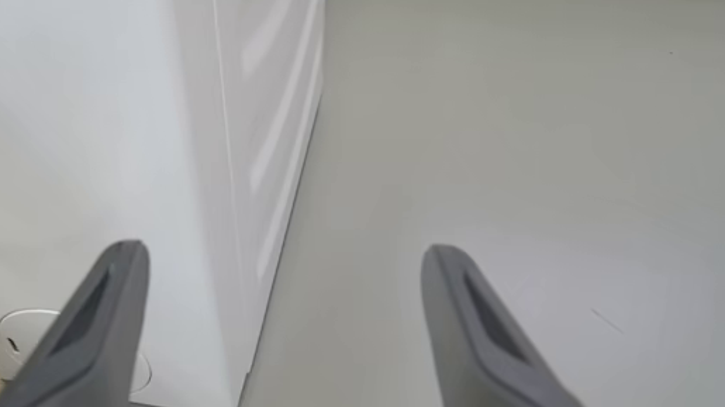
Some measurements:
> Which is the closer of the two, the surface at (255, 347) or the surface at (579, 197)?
surface at (255, 347)
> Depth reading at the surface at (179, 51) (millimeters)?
264
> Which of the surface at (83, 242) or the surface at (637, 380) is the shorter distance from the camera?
surface at (83, 242)
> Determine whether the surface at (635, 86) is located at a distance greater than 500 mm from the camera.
yes
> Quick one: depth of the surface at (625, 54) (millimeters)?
830
